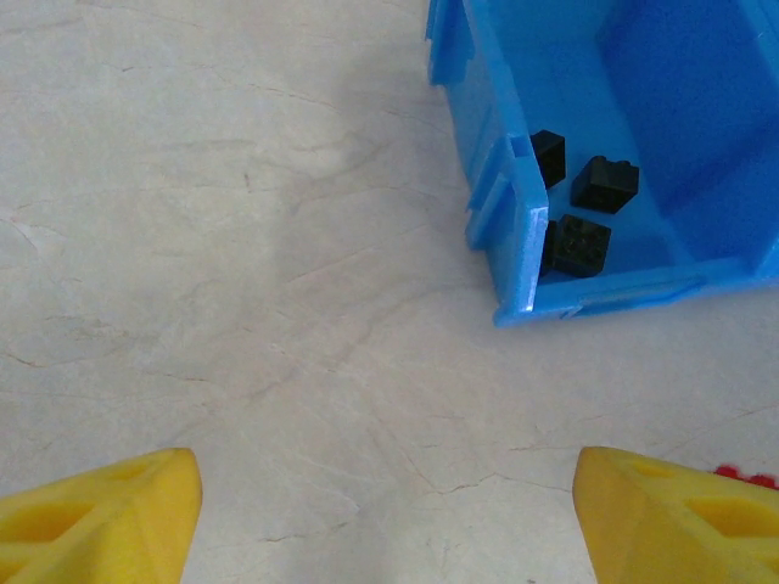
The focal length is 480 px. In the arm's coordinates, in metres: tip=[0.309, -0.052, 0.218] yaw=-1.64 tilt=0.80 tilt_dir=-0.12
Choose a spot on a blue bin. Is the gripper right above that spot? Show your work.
Blue bin: pixel (517, 231)
Spot straight below the gripper: (369, 469)
Error right in the picture ≈ 0.070 m
Error up in the picture ≈ 0.107 m
Picture right, in the arm's axes = (cos(yaw), sin(yaw)) = (cos(-1.64), sin(-1.64)) = (-0.069, -0.998)
Picture up, in the arm's axes = (-sin(yaw), cos(yaw)) = (0.998, -0.069)
Move = error right * picture right + error up * picture up = 0.070 * (-0.069, -0.998) + 0.107 * (0.998, -0.069) = (0.102, -0.077) m
New position = tip + move = (0.309, -0.052) + (0.102, -0.077) = (0.411, -0.129) m
Length of the move = sqrt(0.102^2 + (-0.077)^2) = 0.128 m
Lined up (within 0.02 m)? 0.128 >= 0.02, so no
